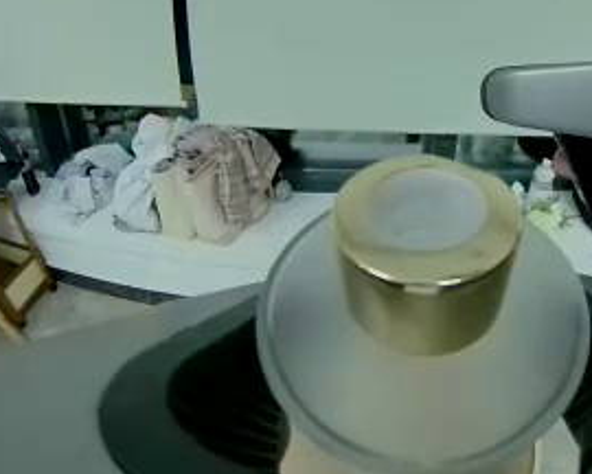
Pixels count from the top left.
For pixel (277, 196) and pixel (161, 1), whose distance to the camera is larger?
I'd go with pixel (277, 196).

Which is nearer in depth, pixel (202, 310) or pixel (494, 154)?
Should be pixel (202, 310).

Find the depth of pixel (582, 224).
Maybe 89.1 centimeters.

